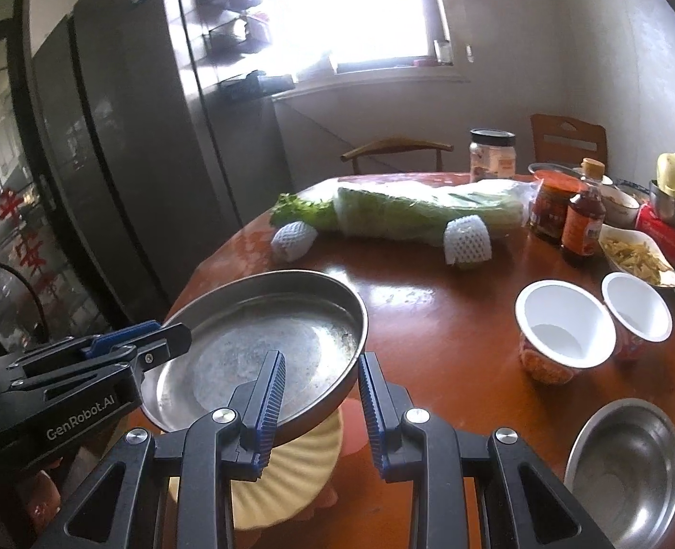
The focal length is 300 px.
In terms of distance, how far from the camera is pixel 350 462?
0.196 metres

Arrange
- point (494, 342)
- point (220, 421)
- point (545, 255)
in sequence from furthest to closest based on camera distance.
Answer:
1. point (545, 255)
2. point (494, 342)
3. point (220, 421)

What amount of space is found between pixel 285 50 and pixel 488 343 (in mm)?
1489

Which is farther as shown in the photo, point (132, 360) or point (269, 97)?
point (269, 97)

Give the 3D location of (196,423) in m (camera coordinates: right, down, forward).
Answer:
(-0.040, 0.042, 0.069)

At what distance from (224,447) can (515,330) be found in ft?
0.989

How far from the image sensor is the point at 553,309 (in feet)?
0.804

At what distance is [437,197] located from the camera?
39.7 centimetres

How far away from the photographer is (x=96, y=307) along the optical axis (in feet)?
4.379

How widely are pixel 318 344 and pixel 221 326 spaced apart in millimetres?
77

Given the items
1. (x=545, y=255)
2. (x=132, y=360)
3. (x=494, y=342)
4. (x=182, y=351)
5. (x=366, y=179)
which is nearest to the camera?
(x=132, y=360)

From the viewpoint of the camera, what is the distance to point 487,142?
46.5 centimetres

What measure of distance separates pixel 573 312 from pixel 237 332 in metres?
0.313

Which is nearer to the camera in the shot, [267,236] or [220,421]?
[220,421]

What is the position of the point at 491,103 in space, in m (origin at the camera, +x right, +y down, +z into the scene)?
(0.716, -0.786, 1.058)

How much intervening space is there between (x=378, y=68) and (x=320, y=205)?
109.7cm

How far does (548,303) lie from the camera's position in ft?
0.800

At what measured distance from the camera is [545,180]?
35.8 cm

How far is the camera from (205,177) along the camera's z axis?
79.3cm

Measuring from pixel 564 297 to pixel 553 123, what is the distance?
1.147 metres

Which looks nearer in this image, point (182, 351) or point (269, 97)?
point (182, 351)

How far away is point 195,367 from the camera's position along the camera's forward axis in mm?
165

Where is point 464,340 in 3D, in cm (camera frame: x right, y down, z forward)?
(12.9, 6.6, 27.5)
